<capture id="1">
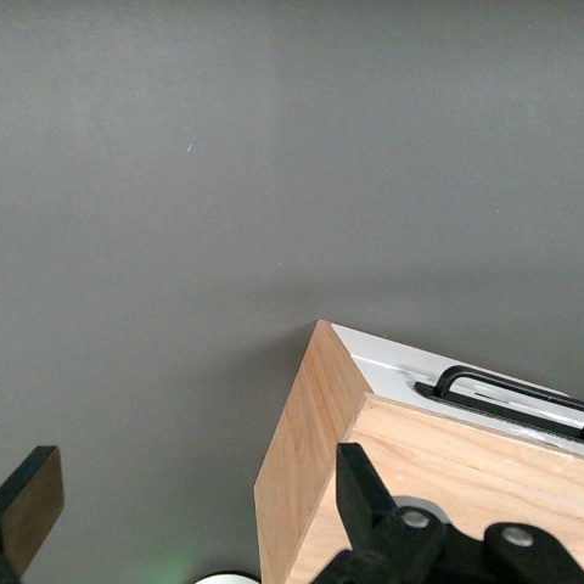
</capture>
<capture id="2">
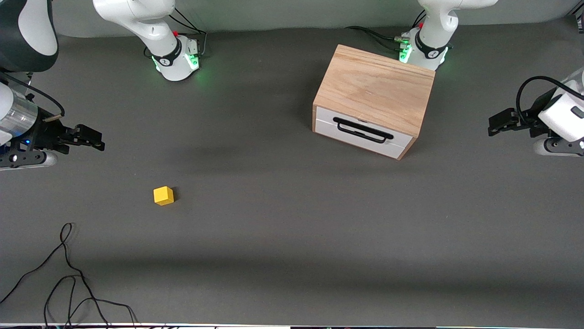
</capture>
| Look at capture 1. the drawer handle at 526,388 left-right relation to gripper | right |
